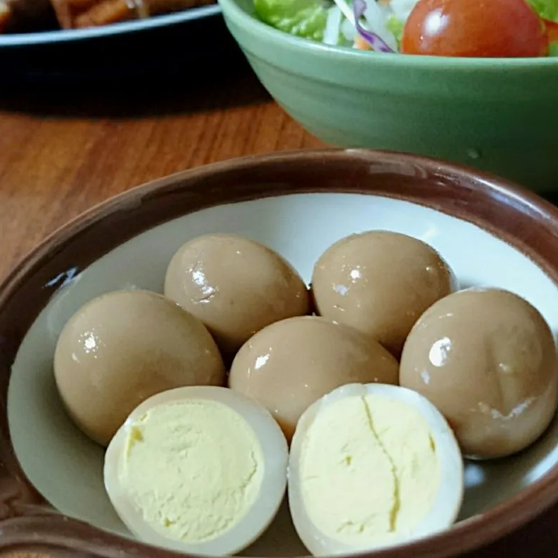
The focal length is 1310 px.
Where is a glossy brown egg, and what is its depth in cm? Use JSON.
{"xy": [305, 365], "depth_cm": 21.3}
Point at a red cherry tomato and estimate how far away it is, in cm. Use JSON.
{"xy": [474, 21], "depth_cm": 25.9}
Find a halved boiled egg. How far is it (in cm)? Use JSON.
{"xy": [198, 469], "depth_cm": 20.4}
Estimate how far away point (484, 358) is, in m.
0.206
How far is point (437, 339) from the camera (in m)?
0.210
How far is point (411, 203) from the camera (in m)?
0.242
